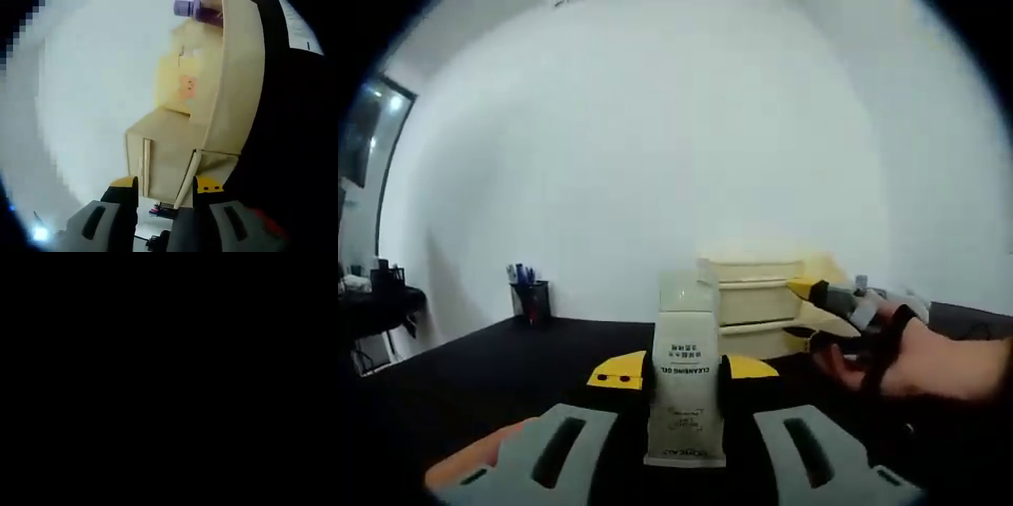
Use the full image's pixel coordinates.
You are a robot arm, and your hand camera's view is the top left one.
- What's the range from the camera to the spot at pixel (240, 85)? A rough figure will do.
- The depth is 8 centimetres.
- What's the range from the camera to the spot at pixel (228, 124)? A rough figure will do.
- The depth is 10 centimetres.
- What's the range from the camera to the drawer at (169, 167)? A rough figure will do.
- The depth is 14 centimetres.
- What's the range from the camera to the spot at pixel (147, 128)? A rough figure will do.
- The depth is 14 centimetres.
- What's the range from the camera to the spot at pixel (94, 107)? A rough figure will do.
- The depth is 37 centimetres.
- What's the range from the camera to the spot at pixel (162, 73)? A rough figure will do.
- The depth is 21 centimetres.
